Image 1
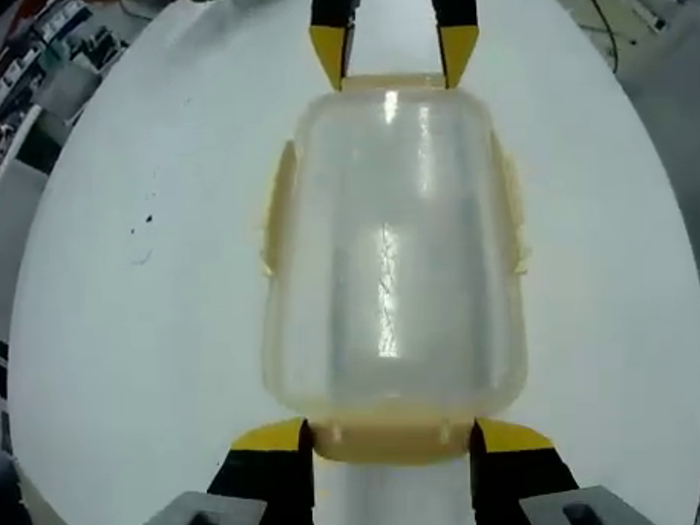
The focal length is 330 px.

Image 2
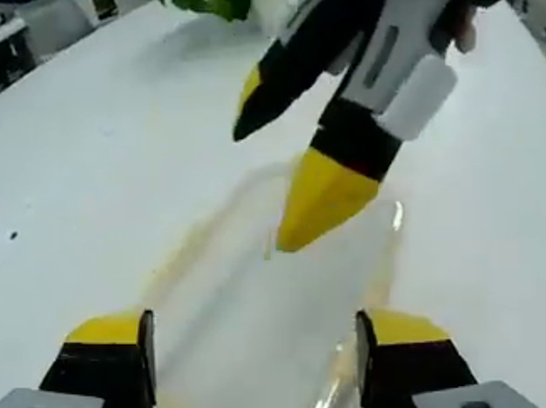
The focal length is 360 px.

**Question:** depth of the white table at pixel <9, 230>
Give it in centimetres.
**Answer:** 32.8 cm

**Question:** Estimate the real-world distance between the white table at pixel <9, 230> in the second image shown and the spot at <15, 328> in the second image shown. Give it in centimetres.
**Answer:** 14.2 cm

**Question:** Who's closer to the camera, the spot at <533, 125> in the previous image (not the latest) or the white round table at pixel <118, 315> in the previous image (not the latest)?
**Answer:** The spot at <533, 125> in the previous image (not the latest)

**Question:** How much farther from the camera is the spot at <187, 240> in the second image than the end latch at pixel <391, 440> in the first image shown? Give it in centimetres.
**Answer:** 18.8 cm

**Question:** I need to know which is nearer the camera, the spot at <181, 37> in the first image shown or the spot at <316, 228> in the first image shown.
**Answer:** The spot at <316, 228> in the first image shown

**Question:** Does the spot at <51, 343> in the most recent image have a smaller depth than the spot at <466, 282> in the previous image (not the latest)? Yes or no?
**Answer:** No

